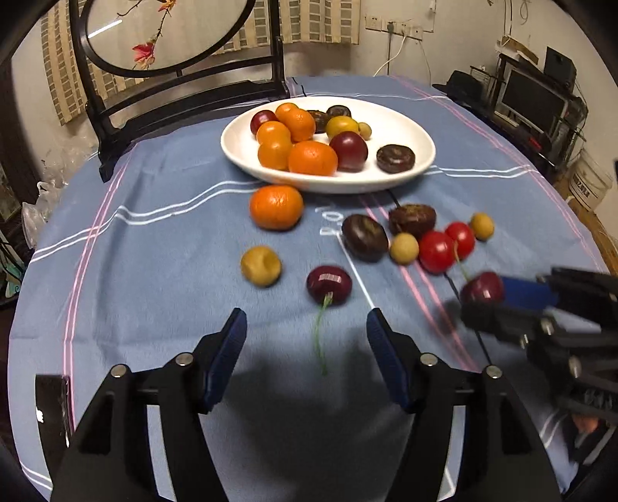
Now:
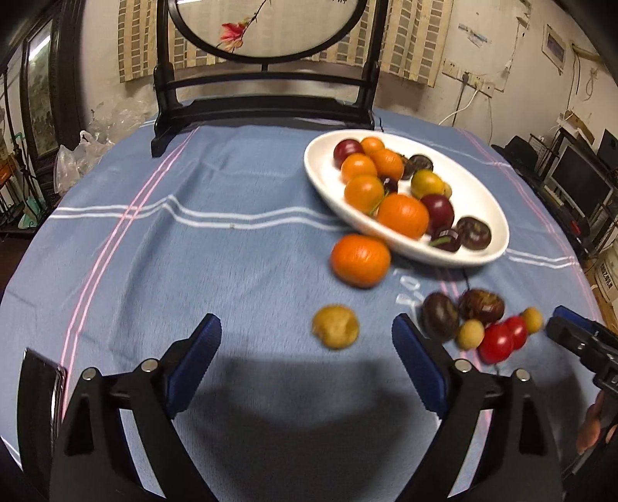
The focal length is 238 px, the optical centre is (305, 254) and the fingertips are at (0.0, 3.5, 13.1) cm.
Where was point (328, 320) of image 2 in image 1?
[248, 259]
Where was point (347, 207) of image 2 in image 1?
[262, 168]
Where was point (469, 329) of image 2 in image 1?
[398, 242]
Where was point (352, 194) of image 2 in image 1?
[263, 156]
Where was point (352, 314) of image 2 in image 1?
[268, 249]
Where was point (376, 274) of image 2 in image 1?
[291, 214]
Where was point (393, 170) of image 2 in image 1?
[303, 125]
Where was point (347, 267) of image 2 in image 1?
[262, 214]
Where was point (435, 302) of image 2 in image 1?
[350, 223]
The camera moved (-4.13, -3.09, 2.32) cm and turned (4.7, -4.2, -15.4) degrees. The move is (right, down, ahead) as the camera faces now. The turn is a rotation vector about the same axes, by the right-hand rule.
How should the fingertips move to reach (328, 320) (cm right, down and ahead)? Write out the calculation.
Same point in image 1: (248, 259)
Lens distortion: small
With the camera's turn undone = (248, 259) rotated by (-4.7, 4.2, 15.4) degrees = (264, 265)
Parallax in x = 264 - 328 = -64 px
Pixels from centre = 264 - 305 = -41 px
Depth = (focal length × move right - pixels from centre × move ahead) / parallax = (238 × (-4.13) - (-41) × 2.32) / (-64) = (-982.94 - (-95.12)) / (-64) = -887.82 / (-64) = 13.9 cm
Right of the camera ≈ 1.4 cm
Down from the camera ≈ 4.0 cm
Offset = (right, down, depth) - fingertips = (1.4, 4.0, 13.9) - (0.0, 3.5, 13.1) = (1.4, 0.5, 0.8) cm
Is that point where the fingertips would close? maybe
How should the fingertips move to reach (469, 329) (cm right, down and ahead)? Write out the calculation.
Same point in image 1: (398, 242)
Lens distortion: too large to triangulate
Estimated depth ≈ 13.7 cm
Right of the camera ≈ 12.0 cm
Down from the camera ≈ 5.5 cm
Offset = (right, down, depth) - fingertips = (12.0, 5.5, 13.7) - (0.0, 3.5, 13.1) = (12.0, 2.0, 0.6) cm
Is that point where the fingertips would close? no
